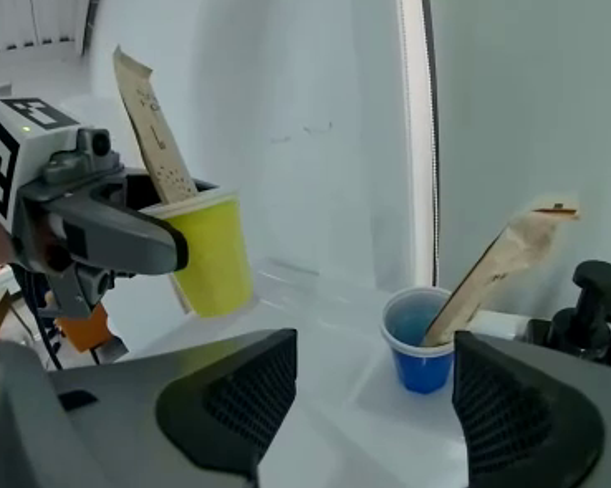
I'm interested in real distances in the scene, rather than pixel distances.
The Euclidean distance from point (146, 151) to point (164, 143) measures 16 millimetres.
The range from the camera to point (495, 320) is 201 millimetres.
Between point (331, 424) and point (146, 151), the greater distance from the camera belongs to point (331, 424).
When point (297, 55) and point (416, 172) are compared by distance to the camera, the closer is point (297, 55).
